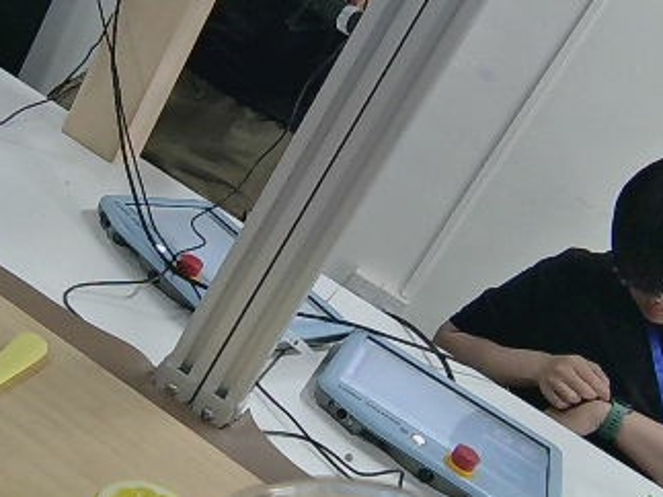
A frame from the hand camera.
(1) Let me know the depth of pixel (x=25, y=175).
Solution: Roughly 3.8 ft.
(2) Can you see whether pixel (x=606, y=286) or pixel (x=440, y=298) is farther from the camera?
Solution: That would be pixel (x=440, y=298).
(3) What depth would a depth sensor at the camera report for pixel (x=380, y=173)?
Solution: It's roughly 2.1 ft from the lens.
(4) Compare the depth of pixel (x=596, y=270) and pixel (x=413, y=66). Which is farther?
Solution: Pixel (x=596, y=270) is the farther one.
